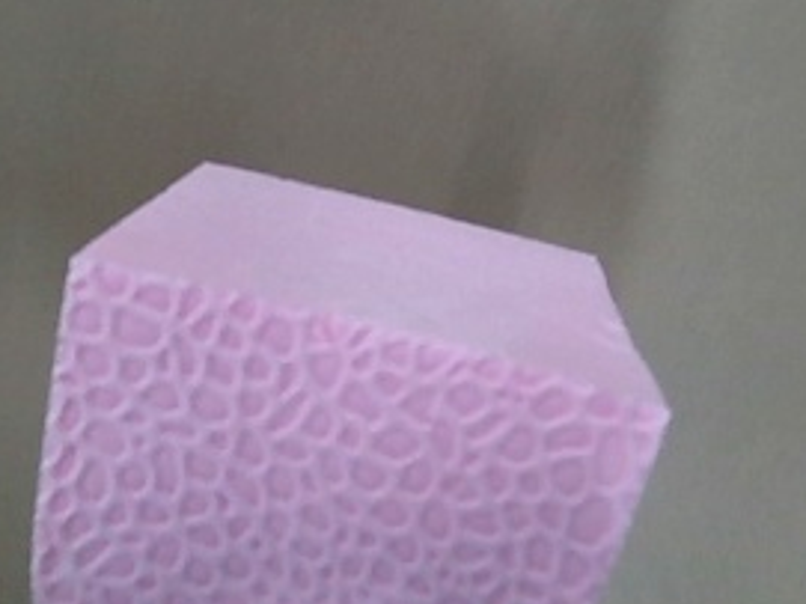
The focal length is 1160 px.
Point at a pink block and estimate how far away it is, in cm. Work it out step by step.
Position in the image: (355, 432)
Edge pixels: (44, 444), (599, 592)
Span in pixels = √((599 - 44)² + (592 - 444)²) = 574 px
Real span ≈ 5.9 cm
Distance = focal length × real span / span in pixels = 1160 × 5.9 / 574 = 11.9 cm
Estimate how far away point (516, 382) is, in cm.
11.2
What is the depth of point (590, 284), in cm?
15.5
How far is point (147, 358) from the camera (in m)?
0.114
